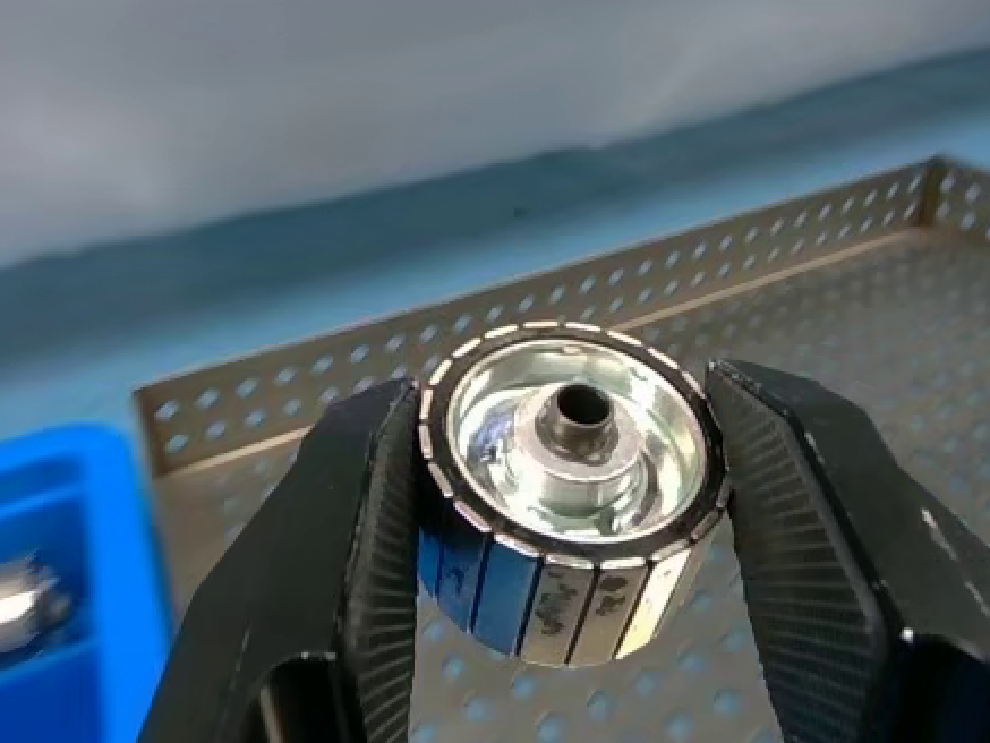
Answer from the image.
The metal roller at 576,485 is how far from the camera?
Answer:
approximately 0.089 m
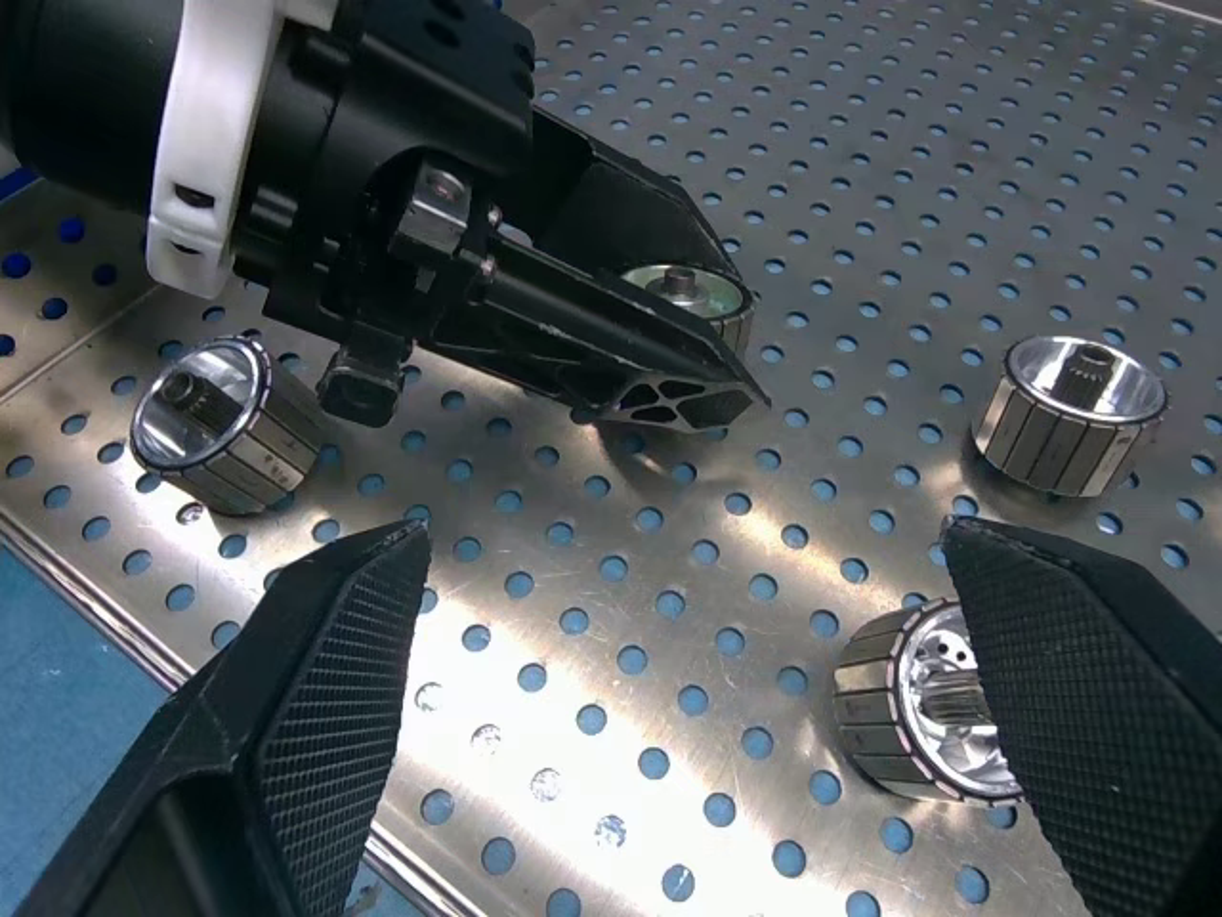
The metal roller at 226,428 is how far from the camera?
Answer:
approximately 0.173 m
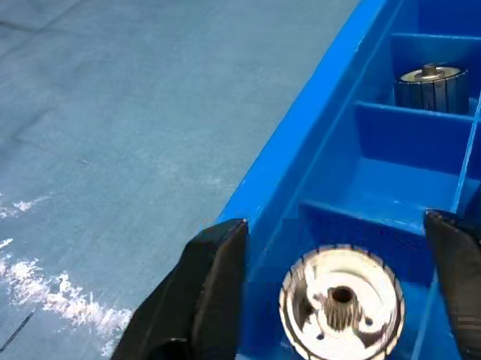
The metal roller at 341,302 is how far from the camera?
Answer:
approximately 0.132 m
